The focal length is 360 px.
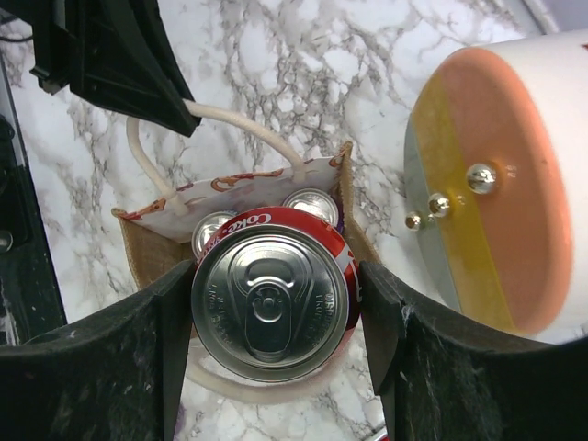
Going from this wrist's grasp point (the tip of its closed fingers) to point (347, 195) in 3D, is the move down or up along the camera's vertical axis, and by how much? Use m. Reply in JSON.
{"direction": "up", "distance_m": 0.041}

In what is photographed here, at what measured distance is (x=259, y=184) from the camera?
1.086 ft

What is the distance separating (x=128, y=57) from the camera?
236 millimetres

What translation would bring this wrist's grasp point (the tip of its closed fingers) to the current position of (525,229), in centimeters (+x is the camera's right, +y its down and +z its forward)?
(14.9, -1.4, 7.3)

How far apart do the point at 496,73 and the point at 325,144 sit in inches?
10.39

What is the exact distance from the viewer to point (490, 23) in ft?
1.633

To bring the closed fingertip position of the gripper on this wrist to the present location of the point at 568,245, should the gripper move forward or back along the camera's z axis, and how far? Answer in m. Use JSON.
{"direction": "forward", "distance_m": 0.046}

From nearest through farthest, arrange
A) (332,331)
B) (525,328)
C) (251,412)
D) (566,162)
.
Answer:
1. (332,331)
2. (566,162)
3. (525,328)
4. (251,412)

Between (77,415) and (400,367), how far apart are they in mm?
72

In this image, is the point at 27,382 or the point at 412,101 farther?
the point at 412,101

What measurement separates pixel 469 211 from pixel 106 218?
0.428 meters

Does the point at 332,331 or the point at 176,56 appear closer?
the point at 332,331

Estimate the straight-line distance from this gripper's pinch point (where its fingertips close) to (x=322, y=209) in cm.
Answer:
19.4

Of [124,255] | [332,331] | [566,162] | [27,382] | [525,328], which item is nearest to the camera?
[27,382]

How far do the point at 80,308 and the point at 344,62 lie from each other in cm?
47.3

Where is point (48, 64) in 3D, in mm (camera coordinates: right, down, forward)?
(-159, -101, 229)

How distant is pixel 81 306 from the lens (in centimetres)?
44.9

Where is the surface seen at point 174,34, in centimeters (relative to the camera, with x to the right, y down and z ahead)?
(-17.7, -27.3, 52.1)

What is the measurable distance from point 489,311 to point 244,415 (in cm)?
29.1

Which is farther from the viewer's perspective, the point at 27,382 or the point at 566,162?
the point at 566,162

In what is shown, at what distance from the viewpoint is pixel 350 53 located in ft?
1.637

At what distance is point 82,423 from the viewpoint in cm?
6.4

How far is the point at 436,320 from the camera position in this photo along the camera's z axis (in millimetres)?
85

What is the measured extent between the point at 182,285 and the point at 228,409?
1.176ft

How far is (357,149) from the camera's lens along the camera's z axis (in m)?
0.470

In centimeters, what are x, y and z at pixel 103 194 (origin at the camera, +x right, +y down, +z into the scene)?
(-25.6, -3.7, 47.8)

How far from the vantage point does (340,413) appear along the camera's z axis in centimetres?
40.9
